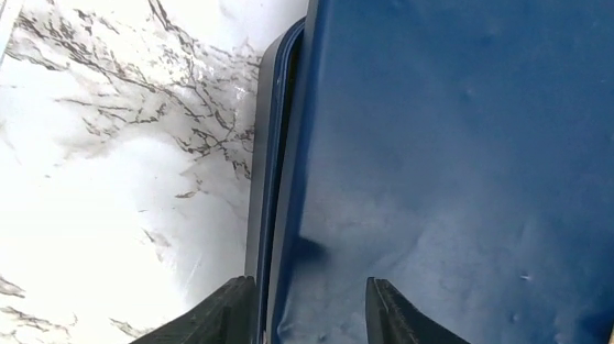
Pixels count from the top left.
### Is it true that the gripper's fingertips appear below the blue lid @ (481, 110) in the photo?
Yes.

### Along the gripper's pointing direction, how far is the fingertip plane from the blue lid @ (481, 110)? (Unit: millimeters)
70 millimeters.

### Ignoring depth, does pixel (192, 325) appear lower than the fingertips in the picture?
Yes.

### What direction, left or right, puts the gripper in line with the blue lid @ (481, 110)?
Right.

